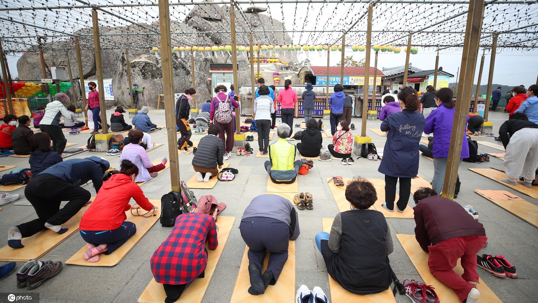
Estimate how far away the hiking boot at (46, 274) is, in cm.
252.1
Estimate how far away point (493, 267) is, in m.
2.686
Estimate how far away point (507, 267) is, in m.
2.633
